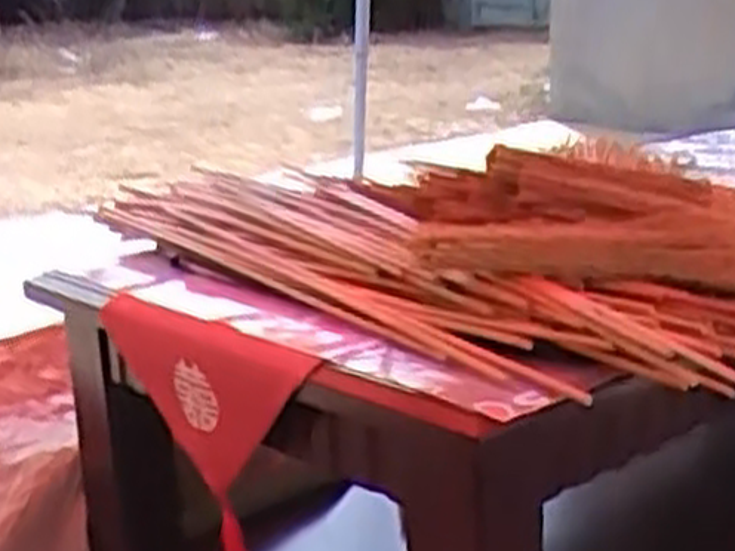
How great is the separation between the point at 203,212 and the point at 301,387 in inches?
18.69

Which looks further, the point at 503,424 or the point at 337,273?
the point at 337,273

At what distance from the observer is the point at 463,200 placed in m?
1.174

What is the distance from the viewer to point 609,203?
1.117m

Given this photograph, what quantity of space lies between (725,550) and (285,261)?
70.7 centimetres

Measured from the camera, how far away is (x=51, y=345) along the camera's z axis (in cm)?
159.7

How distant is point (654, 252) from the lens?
1106 mm

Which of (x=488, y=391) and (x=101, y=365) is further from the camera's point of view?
(x=101, y=365)

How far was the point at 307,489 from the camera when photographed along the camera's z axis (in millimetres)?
1533

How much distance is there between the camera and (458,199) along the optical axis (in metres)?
1.178

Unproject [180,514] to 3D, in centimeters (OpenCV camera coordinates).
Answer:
(-22.1, 28.3, 139.8)

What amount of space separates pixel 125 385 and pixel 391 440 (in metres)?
0.465

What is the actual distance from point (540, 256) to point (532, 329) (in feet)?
0.410

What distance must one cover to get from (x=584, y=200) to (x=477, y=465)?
337 mm

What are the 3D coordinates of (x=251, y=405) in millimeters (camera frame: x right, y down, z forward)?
(-104, 116, 1058)

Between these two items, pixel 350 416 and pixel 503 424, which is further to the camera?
pixel 350 416

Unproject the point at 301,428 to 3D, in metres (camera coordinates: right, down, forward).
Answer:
(-0.058, 0.135, 1.039)

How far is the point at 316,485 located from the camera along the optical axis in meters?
1.525

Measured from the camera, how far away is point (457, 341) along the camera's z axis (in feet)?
3.271

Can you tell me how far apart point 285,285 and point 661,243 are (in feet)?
1.212

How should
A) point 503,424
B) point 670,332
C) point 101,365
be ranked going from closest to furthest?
point 503,424 → point 670,332 → point 101,365

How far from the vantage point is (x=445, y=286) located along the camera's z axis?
1.061 m

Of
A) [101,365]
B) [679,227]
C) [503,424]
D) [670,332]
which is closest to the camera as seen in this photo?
[503,424]
